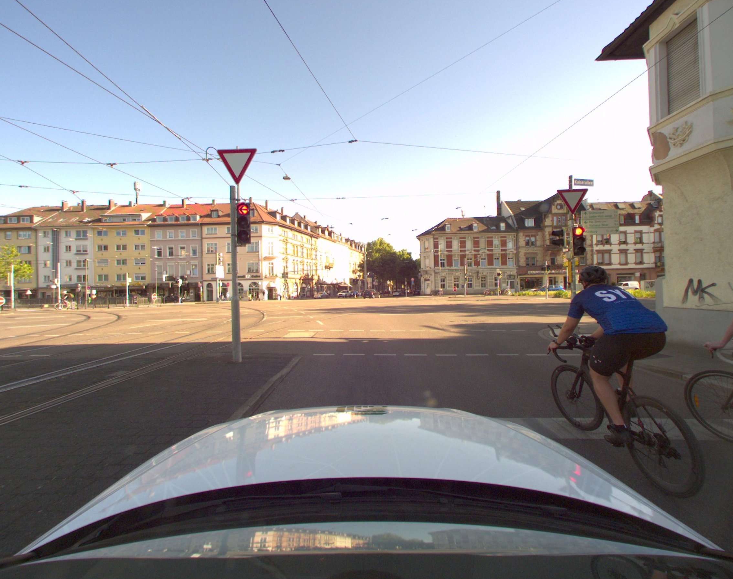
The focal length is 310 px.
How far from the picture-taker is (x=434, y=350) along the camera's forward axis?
744 cm

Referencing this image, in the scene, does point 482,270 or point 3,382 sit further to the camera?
point 482,270

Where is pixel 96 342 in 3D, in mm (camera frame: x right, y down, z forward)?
(-7751, 1512, 8835)

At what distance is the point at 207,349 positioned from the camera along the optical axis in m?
7.55

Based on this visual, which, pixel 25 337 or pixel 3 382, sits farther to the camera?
pixel 25 337

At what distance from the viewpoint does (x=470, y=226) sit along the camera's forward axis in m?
59.7

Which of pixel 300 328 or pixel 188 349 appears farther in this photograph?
pixel 300 328

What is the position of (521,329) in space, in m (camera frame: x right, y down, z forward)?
(5.36, 1.36, 11.02)

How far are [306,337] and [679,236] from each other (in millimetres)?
9508

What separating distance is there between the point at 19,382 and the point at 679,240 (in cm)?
1324

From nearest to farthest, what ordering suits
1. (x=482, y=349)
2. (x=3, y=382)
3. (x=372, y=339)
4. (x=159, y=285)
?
(x=3, y=382), (x=482, y=349), (x=372, y=339), (x=159, y=285)

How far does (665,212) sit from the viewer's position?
302 inches

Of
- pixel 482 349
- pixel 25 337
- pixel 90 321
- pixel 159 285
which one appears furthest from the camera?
pixel 159 285

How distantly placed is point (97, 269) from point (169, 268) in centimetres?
1340

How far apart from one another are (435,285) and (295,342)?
169 feet

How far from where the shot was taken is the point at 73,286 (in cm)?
5566

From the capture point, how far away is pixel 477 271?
5781cm

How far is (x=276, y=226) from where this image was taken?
58.8 metres

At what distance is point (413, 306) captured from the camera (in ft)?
74.2

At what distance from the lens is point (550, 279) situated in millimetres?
57443

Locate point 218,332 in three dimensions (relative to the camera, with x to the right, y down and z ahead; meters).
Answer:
(-5.01, 1.44, 10.58)

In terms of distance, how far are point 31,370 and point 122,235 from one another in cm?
6587

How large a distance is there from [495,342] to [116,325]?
15667mm
